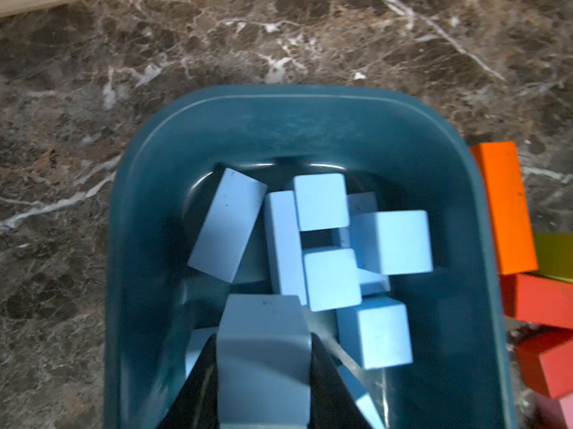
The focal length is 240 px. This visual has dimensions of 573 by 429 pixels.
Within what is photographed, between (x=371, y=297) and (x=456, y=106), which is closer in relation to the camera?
(x=371, y=297)

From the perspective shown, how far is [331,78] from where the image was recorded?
0.186m

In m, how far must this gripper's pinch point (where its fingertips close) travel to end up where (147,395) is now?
0.059

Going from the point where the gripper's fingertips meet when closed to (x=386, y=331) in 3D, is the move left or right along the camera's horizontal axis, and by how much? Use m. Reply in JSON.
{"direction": "right", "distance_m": 0.066}

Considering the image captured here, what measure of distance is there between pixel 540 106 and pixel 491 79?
4.8 cm

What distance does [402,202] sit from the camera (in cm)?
15.9

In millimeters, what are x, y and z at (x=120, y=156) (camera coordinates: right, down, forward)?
(-110, -36, 145)

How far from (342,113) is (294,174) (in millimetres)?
55

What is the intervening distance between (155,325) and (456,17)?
31.0cm

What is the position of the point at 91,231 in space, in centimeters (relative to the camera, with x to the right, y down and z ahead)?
(-12.3, 1.0, 13.8)

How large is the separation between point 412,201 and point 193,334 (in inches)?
5.91

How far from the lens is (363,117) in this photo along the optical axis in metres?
0.128

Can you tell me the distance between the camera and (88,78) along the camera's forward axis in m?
0.144

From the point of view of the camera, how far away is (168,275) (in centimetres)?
13.5

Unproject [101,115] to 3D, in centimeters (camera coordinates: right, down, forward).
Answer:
(-12.3, -6.2, 14.4)

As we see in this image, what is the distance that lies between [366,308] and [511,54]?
244 millimetres

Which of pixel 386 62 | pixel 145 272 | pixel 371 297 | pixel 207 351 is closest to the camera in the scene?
pixel 207 351

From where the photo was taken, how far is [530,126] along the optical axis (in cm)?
22.5

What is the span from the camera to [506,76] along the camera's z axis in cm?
22.3

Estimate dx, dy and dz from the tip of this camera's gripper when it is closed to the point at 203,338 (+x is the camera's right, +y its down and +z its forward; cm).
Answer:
(-3.7, 1.9, 4.1)

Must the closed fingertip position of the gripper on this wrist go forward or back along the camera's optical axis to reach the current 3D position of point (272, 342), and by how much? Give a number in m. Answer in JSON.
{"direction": "back", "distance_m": 0.019}

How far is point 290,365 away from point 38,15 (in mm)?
246

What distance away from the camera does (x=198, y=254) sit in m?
0.136

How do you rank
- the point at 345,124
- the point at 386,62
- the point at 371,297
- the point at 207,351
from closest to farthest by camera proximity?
the point at 207,351
the point at 345,124
the point at 371,297
the point at 386,62

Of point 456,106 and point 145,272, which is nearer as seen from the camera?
point 145,272

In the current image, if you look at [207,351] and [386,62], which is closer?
[207,351]

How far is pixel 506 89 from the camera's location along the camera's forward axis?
0.222m
